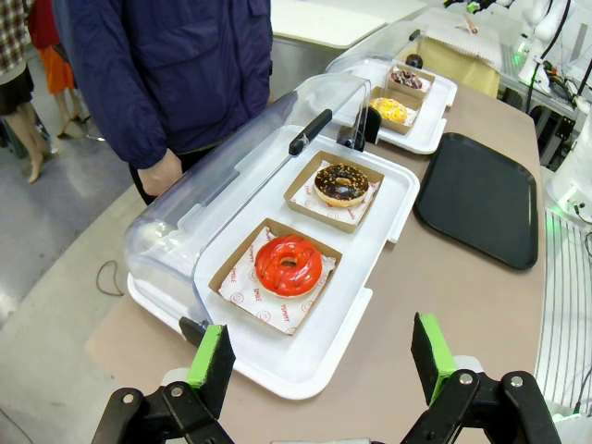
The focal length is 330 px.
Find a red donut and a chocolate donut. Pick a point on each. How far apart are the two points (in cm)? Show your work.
Red donut: pixel (289, 264), depth ≈ 46.4 cm
Chocolate donut: pixel (342, 185), depth ≈ 56.5 cm
Difference in the image plane ≈ 15.4 cm
Depth difference = 56.5 - 46.4 = 10.1 cm
Straight-line distance = sqrt(difference in the image plane^2 + depth difference^2) = sqrt(15.4^2 + 10.1^2) = 18.4 cm
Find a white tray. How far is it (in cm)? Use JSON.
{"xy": [294, 365], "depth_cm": 39.7}
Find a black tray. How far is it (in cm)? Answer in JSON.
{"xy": [477, 194], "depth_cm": 61.8}
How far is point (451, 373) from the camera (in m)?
0.096
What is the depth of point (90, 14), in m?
0.325
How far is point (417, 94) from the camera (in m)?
0.772
